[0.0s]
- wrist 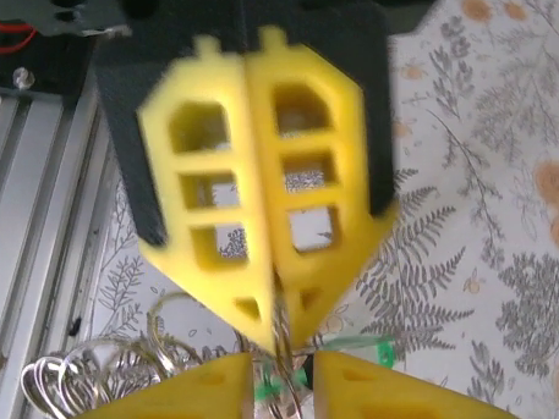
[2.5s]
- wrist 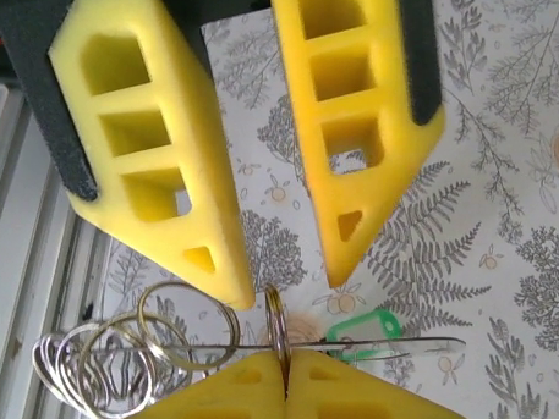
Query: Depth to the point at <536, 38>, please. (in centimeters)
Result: About 38.4 cm.
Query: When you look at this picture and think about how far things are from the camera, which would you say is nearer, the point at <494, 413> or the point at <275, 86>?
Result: The point at <494, 413> is closer.
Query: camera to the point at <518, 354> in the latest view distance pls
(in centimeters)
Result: The depth is 28.8 cm.
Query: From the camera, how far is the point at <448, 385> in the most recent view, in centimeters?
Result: It's 27.8 cm away.
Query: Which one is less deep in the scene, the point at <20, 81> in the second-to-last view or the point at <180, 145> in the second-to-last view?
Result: Pretty sure it's the point at <180, 145> in the second-to-last view.
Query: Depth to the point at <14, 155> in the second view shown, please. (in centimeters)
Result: Roughly 30.7 cm.
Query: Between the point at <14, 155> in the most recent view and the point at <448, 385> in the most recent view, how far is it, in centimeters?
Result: roughly 30.4 cm
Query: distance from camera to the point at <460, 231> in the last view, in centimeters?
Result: The depth is 31.5 cm.
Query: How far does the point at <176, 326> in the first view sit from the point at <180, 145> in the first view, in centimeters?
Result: 21.3 cm or so.
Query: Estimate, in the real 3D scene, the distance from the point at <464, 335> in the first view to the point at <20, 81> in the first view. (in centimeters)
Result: Roughly 33.4 cm.
